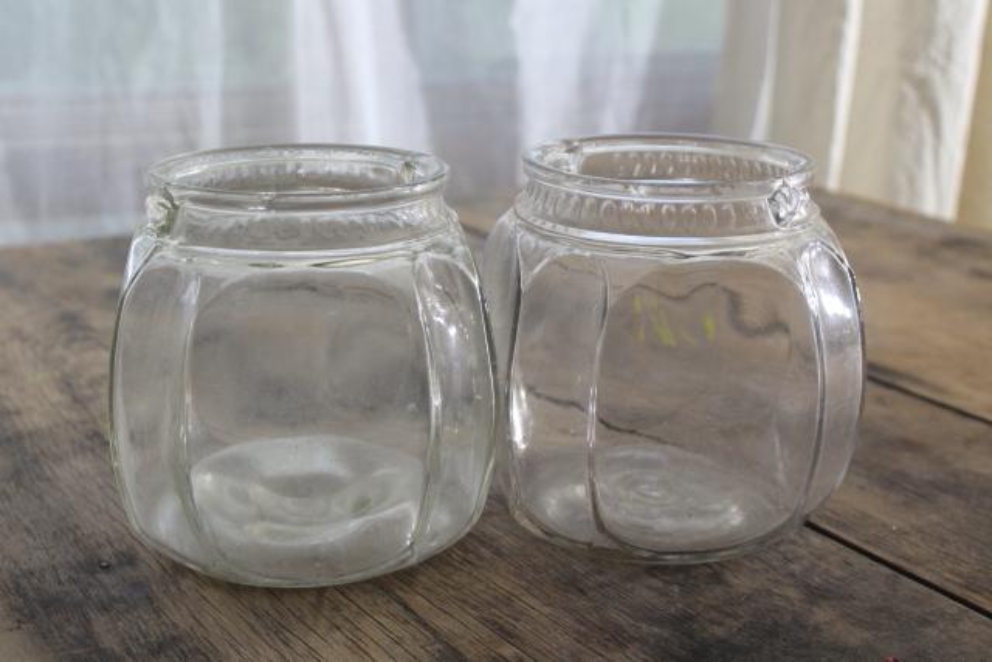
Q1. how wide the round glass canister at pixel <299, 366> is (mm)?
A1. around 139 millimetres

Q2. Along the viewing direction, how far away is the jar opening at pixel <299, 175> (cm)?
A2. around 79.3 centimetres

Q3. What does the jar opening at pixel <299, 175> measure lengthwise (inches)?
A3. around 4.7 inches

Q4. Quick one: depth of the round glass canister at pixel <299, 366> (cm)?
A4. around 71.9 centimetres

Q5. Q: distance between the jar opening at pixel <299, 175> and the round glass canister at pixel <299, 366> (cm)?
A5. around 10.6 centimetres

